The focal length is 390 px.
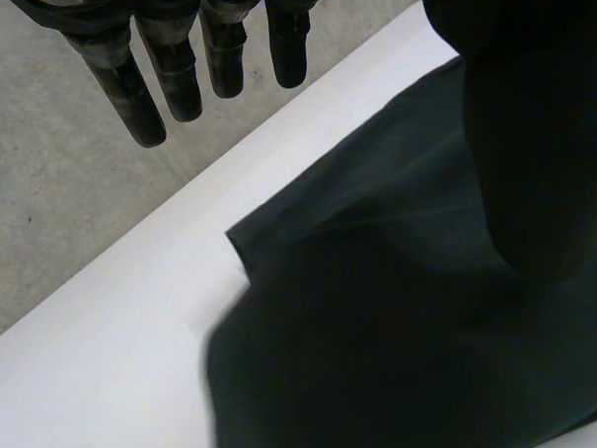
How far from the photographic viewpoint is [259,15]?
66.8 centimetres

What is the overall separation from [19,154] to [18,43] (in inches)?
5.52

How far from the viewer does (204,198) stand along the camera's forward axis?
1.863 ft

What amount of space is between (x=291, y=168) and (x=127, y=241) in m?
0.28

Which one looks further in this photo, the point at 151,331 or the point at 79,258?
the point at 79,258

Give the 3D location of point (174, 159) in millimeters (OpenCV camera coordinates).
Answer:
(-202, -105, 633)

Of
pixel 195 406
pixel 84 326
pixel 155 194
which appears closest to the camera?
pixel 195 406

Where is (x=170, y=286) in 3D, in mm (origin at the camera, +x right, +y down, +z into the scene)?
(-150, 74, 452)

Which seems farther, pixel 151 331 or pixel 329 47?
pixel 329 47

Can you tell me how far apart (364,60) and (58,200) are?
1.809 ft

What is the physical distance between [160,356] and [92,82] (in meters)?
0.41

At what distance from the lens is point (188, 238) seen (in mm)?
508

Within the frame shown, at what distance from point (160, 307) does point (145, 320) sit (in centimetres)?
2.1

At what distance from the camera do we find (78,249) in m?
0.58

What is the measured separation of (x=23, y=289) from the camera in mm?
551

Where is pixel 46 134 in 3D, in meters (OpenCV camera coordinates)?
(-0.347, -0.123, 0.534)

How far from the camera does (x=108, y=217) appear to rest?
595mm

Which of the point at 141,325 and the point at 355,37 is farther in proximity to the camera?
the point at 355,37

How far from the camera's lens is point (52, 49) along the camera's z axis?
20.51 inches

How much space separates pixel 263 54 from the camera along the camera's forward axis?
2.245 feet

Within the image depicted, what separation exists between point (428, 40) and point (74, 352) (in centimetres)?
67.7

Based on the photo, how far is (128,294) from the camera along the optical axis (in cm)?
47.7

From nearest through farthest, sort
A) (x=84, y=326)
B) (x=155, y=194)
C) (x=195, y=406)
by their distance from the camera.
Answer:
(x=195, y=406) < (x=84, y=326) < (x=155, y=194)
